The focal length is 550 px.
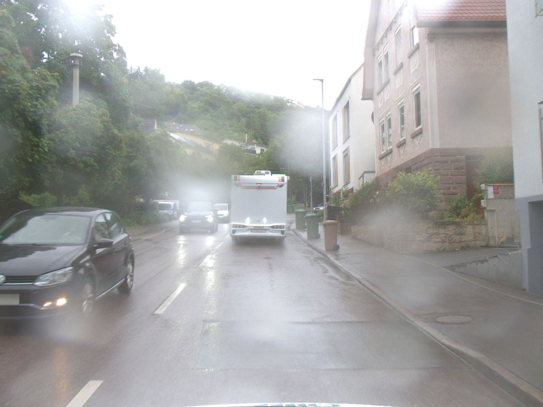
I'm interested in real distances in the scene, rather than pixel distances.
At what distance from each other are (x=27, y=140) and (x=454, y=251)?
10901 mm

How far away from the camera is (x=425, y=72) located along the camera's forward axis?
19.3m

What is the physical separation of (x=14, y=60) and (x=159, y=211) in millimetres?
34580

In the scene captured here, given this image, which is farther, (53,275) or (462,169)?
(462,169)

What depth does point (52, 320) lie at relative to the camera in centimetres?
703

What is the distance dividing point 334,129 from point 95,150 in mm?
26739

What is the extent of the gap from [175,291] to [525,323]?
5.73 metres

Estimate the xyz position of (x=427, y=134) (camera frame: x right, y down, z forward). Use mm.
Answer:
(5454, -2311, 19220)

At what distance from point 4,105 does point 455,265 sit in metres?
9.87

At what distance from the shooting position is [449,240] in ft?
49.9

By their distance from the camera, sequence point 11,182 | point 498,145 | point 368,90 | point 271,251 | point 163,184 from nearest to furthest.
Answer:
point 11,182
point 498,145
point 271,251
point 368,90
point 163,184

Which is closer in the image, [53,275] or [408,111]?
[53,275]

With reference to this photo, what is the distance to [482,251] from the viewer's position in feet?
44.6

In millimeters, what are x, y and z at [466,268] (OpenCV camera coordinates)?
(4343, 1383, 12220)

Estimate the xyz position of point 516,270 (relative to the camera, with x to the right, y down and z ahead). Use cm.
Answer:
(546, 143, 1225)

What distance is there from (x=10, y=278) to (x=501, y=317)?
6.27 m

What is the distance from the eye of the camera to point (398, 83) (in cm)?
2271

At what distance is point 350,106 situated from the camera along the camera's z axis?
1418 inches

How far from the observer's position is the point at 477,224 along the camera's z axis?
14683 mm

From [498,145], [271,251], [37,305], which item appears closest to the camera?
[37,305]

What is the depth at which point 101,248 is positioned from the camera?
7782 millimetres

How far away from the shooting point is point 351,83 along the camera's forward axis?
3577 centimetres

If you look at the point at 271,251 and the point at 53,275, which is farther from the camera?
the point at 271,251
